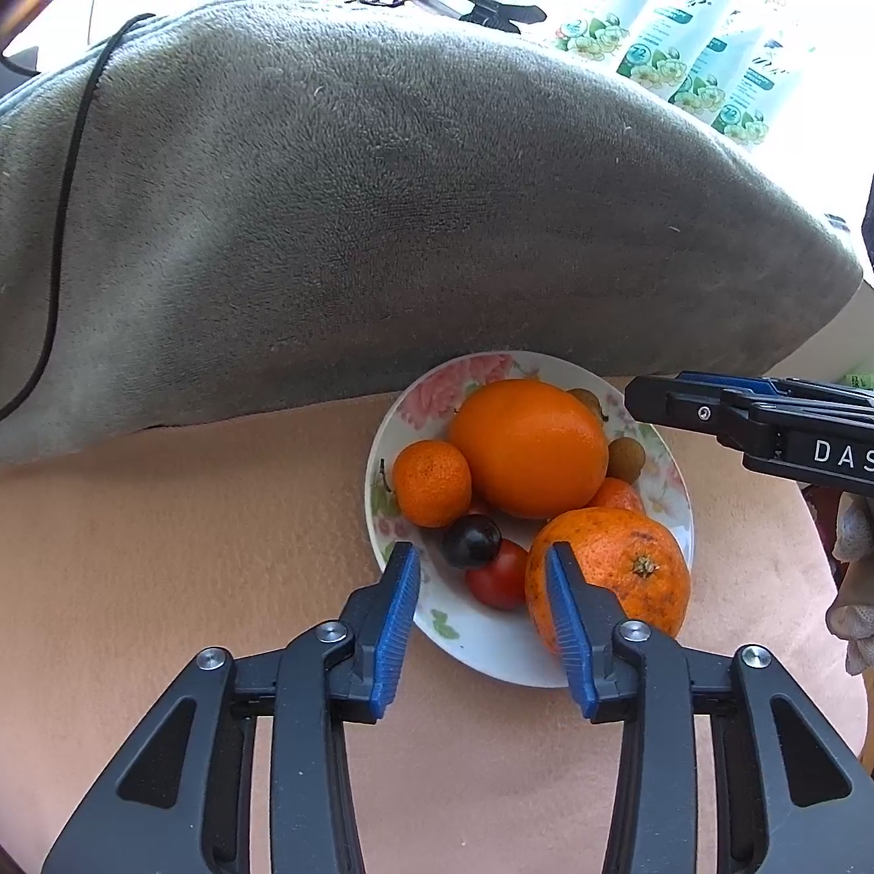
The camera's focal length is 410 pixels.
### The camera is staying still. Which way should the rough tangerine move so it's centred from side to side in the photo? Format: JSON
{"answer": "left"}

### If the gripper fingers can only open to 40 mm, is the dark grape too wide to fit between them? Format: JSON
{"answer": false}

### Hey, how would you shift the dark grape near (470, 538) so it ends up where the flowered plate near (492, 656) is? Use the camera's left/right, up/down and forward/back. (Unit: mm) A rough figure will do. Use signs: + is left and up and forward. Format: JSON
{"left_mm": -9, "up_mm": -48, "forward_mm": -11}

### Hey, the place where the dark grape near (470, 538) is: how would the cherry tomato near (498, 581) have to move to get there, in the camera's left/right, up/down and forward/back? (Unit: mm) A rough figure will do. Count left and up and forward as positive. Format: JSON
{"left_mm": 12, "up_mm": 21, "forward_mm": -7}

